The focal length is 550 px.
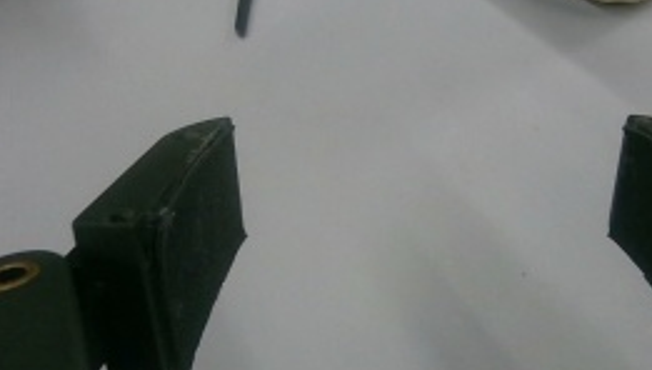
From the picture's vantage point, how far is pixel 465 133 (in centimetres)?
20.3

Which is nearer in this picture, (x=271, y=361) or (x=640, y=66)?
(x=271, y=361)

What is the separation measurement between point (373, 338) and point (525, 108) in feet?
0.346

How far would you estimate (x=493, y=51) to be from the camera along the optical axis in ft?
0.735

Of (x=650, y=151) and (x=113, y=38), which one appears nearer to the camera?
(x=650, y=151)

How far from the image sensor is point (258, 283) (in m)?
0.189

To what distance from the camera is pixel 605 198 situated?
17.4 centimetres

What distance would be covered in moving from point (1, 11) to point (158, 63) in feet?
0.404

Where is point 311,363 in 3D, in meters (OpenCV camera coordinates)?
(-0.004, 0.054, 0.169)

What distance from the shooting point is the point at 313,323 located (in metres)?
0.176

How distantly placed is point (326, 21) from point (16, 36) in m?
0.171

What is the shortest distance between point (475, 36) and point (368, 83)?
5.3 centimetres

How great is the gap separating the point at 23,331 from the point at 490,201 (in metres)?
0.151

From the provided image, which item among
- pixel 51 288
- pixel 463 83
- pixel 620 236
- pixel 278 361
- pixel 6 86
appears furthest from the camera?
pixel 6 86

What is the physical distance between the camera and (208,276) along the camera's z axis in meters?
0.091

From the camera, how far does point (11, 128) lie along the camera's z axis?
0.264m

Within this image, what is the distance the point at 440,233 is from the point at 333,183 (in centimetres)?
4.6

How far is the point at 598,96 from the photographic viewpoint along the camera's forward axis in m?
0.199

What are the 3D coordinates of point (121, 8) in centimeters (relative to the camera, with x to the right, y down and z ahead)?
(-10.8, -9.4, 29.9)

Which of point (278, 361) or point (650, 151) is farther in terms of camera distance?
point (278, 361)

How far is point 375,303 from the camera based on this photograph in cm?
17.4

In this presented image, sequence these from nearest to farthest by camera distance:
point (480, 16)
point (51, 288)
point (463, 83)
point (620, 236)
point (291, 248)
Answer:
1. point (51, 288)
2. point (620, 236)
3. point (291, 248)
4. point (463, 83)
5. point (480, 16)

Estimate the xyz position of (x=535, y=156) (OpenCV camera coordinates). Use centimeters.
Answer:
(7.6, -1.0, 19.0)
